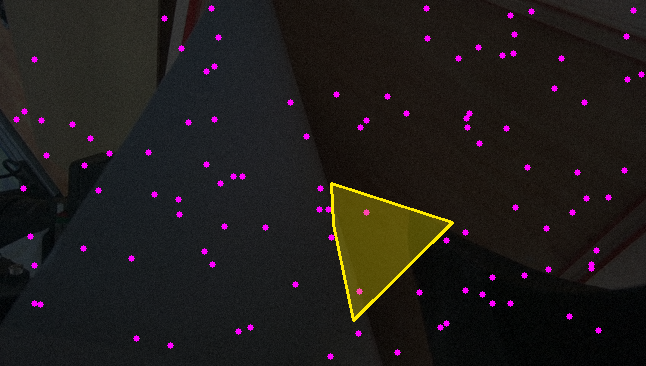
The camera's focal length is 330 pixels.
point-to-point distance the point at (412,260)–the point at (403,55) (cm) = 11.6
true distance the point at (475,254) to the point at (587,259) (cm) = 10.6
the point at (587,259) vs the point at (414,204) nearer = point at (587,259)
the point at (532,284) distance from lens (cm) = 6.8
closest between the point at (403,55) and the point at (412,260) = point at (412,260)
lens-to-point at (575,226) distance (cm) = 15.6
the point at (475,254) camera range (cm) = 9.3
